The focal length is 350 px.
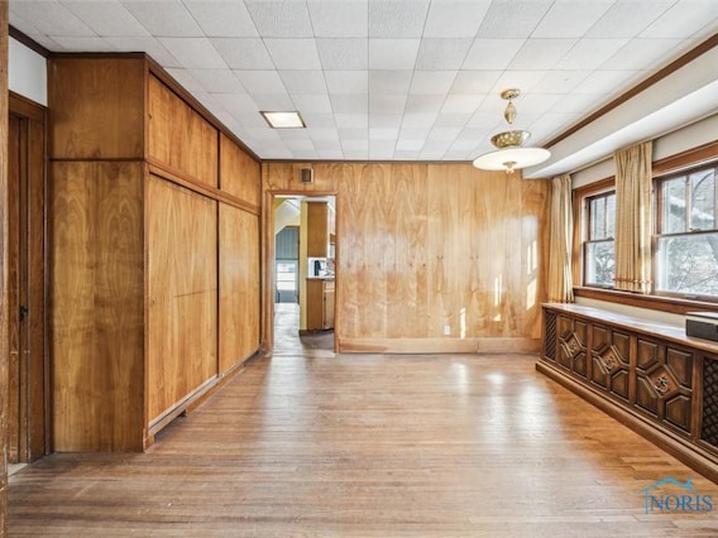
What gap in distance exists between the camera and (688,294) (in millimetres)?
3047

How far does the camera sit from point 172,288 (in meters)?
3.00

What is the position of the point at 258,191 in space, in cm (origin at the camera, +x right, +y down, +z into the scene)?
(-144, -112, 517)

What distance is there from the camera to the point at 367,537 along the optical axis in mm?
1766

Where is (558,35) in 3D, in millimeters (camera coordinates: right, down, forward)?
(1309, -1529, 2254)

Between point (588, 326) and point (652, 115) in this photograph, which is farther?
point (588, 326)

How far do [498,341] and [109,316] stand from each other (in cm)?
469

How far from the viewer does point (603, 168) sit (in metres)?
4.14

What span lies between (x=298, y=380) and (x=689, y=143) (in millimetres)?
4425

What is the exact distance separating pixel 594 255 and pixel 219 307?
4.73m

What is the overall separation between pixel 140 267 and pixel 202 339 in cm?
117

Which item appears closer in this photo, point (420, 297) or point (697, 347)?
point (697, 347)

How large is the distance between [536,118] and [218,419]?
4.20 m

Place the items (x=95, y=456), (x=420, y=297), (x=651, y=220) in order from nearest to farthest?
(x=95, y=456) < (x=651, y=220) < (x=420, y=297)

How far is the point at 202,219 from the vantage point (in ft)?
11.5

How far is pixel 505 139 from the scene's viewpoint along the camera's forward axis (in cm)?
284

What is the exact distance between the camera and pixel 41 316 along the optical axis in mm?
2512

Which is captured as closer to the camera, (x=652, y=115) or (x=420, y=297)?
(x=652, y=115)

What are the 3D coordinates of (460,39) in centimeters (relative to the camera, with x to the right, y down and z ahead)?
(68, -152, 231)

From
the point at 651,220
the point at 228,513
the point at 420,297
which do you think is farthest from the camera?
the point at 420,297

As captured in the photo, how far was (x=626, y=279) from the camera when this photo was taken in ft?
11.6

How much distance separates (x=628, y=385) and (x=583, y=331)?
748mm

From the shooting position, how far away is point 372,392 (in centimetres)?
366
